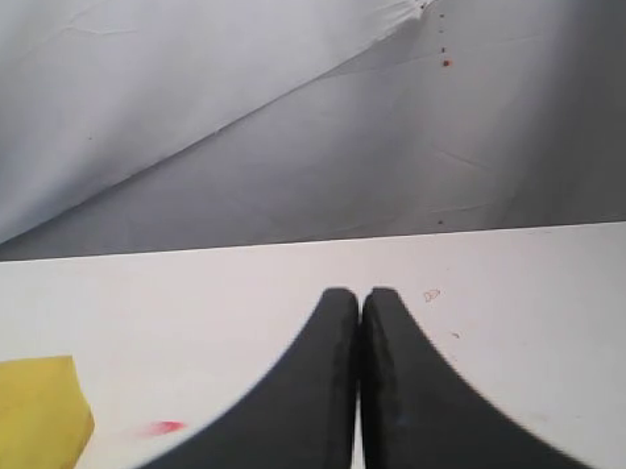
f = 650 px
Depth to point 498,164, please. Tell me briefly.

The camera is separated from point 498,164 by 0.779 meters.

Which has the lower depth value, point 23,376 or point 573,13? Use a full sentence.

Between point 23,376 and point 573,13, the one that comes first in depth is point 23,376.

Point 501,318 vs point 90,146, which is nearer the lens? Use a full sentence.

Of the two, point 501,318 and point 90,146, the one nearest the camera is point 501,318.

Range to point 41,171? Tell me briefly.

The camera's distance to point 41,171 comes out to 0.795 meters.

